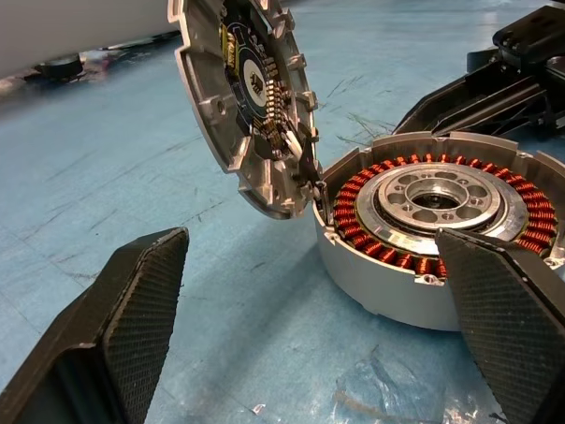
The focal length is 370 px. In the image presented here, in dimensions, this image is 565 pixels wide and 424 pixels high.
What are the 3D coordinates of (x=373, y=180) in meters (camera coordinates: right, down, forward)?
(0.039, -0.014, 0.159)

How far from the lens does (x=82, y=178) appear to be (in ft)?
0.86

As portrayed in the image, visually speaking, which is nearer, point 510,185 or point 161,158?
point 510,185

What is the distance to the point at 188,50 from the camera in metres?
0.09

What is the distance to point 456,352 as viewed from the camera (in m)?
0.12

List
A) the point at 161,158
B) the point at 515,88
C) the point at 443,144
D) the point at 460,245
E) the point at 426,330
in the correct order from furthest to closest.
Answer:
the point at 161,158 > the point at 515,88 > the point at 443,144 > the point at 426,330 > the point at 460,245

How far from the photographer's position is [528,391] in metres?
0.07

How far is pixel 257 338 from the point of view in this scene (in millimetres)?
135

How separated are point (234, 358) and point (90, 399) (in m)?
0.07

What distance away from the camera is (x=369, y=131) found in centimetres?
25.3

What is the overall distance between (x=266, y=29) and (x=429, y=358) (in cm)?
12.5

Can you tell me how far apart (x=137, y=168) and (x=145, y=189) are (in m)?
0.04

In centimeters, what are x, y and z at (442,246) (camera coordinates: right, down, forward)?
(4.3, 0.9, 9.9)

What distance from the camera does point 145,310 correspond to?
0.07m

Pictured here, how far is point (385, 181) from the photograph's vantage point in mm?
154

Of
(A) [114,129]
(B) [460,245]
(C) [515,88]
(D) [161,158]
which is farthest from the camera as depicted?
(A) [114,129]

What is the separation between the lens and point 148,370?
0.245 ft

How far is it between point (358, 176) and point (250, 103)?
68mm

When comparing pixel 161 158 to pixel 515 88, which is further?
pixel 161 158

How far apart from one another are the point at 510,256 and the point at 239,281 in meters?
0.11

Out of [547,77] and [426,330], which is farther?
[547,77]

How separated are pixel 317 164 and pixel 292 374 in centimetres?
7.8

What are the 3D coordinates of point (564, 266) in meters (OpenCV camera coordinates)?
(0.085, 0.016, 0.110)
